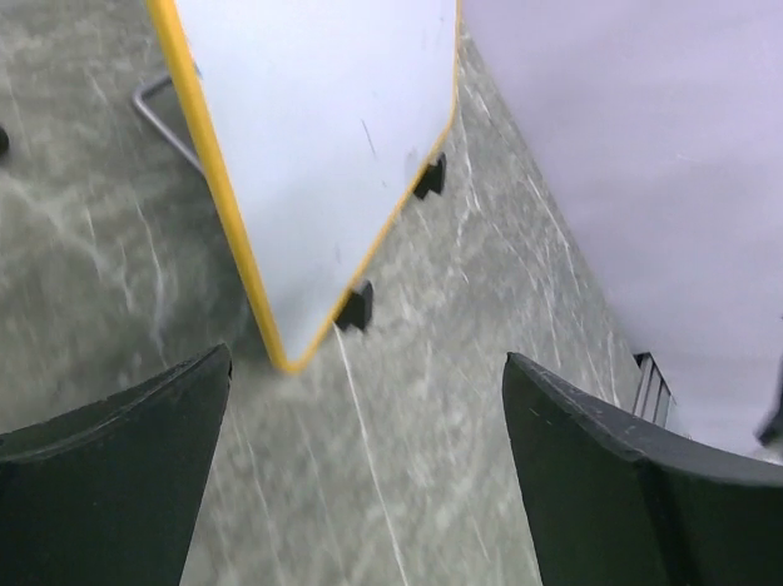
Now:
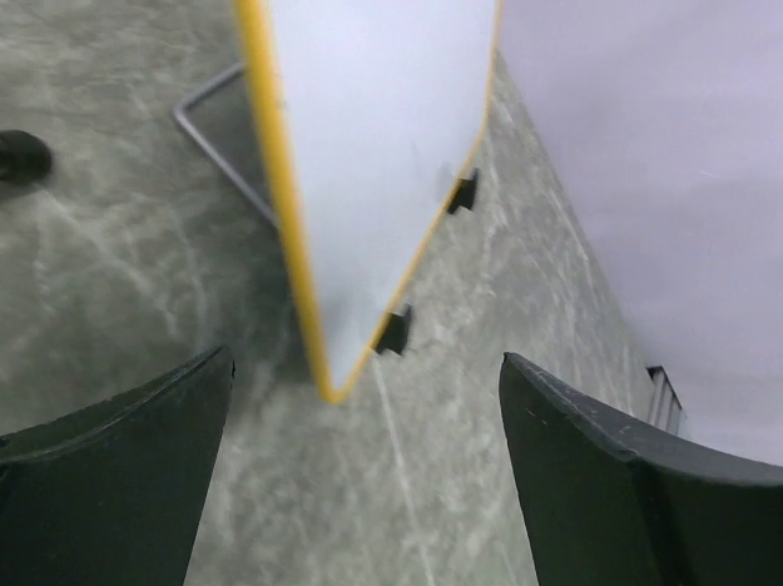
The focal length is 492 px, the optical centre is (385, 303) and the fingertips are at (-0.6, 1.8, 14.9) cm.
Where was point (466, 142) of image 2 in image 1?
[434, 129]
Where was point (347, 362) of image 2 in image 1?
[305, 336]
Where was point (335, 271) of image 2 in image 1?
[288, 252]
